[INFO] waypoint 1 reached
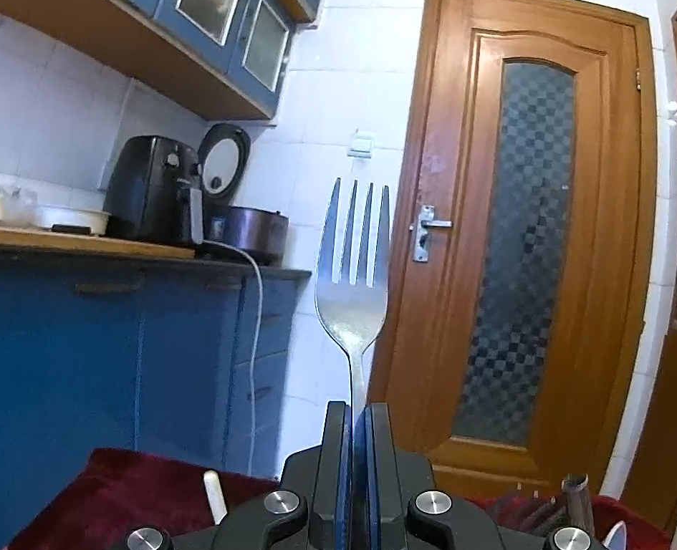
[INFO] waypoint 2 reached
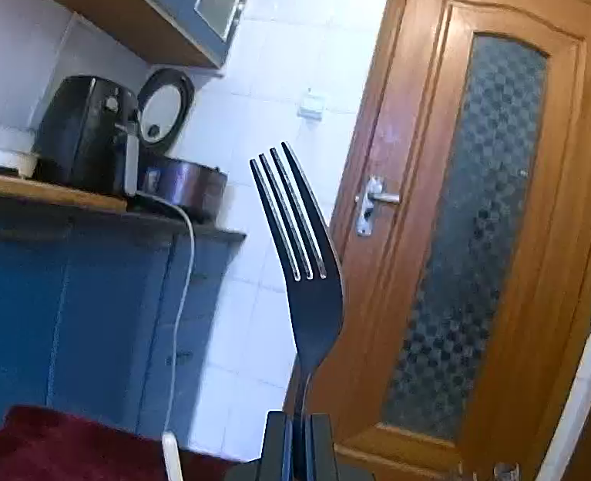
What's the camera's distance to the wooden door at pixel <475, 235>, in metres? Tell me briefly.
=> 1.35 metres.
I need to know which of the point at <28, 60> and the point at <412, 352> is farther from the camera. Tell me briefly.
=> The point at <412, 352>, I'd say.
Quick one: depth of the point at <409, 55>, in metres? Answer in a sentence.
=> That's 1.41 metres.
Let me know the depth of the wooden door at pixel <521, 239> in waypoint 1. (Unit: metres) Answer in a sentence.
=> It's roughly 1.31 metres from the lens.
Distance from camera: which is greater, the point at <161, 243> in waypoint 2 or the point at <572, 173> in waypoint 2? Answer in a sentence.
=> It would be the point at <572, 173> in waypoint 2.
